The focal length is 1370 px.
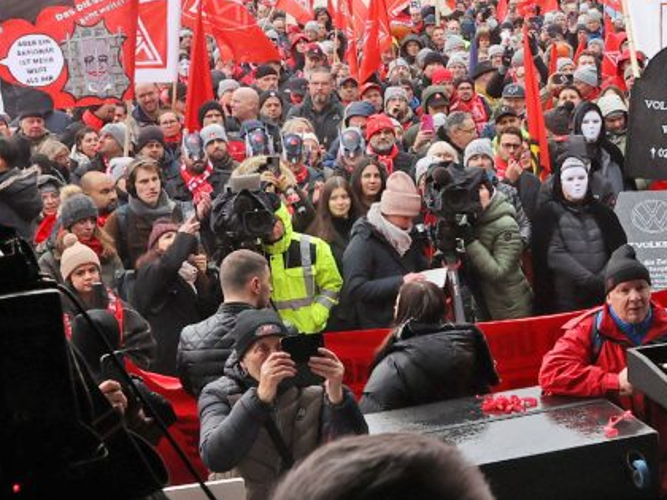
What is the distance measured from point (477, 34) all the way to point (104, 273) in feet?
50.2

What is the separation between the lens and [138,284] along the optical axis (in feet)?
24.8

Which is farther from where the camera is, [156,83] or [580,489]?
[156,83]

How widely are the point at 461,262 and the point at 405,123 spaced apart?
18.0 feet

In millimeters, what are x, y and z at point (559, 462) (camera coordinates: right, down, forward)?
(757, 716, 4534)

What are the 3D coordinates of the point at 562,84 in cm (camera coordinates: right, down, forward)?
(241, -174, 1426)

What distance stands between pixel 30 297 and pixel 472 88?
12.9 metres

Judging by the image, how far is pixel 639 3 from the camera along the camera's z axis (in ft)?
31.6

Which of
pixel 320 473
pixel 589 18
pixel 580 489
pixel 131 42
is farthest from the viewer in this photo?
pixel 589 18

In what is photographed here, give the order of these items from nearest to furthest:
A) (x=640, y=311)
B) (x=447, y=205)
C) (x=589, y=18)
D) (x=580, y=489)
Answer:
(x=580, y=489), (x=640, y=311), (x=447, y=205), (x=589, y=18)

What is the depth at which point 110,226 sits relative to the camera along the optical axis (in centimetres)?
843

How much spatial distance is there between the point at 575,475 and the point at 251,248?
124 inches

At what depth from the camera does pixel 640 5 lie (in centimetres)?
964

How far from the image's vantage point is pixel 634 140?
27.0 ft

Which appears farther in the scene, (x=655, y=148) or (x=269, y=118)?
(x=269, y=118)

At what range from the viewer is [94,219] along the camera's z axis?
7.62m

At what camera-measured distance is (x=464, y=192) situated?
25.6ft

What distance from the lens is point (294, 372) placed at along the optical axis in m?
4.77

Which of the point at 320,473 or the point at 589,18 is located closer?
the point at 320,473

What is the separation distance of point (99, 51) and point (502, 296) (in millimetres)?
3370

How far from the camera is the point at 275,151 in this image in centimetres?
1220

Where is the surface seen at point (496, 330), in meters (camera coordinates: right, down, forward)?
(0.86, 0.43, 7.21)

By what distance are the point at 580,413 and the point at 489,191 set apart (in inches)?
123
